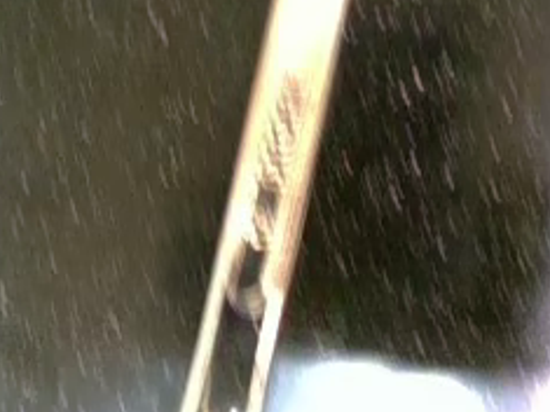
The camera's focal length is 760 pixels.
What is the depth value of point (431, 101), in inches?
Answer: 5.5 inches.
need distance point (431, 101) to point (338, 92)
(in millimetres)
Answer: 18 millimetres.
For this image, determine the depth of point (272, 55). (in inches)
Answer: 5.6 inches.
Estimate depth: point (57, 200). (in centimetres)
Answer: 15.3 centimetres.
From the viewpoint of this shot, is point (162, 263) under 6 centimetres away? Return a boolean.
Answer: False
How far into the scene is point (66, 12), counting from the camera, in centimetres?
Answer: 14.8 centimetres.
